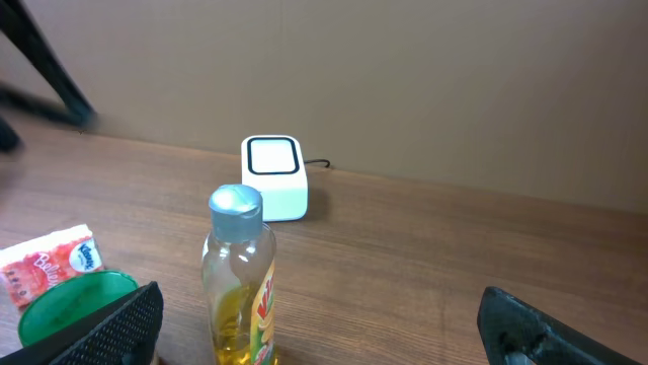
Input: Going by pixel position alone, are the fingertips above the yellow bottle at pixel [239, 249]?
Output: no
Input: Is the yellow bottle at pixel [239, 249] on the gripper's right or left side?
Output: left
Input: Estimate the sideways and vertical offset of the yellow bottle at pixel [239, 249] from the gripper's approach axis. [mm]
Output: 49 millimetres to the left and 48 millimetres down
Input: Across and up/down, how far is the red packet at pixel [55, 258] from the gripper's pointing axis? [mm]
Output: 243 millimetres to the left and 115 millimetres down
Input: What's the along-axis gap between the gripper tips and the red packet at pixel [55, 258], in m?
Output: 0.167 metres
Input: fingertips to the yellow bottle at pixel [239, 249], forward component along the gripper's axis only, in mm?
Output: 90 millimetres
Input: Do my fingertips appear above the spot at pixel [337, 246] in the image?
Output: no
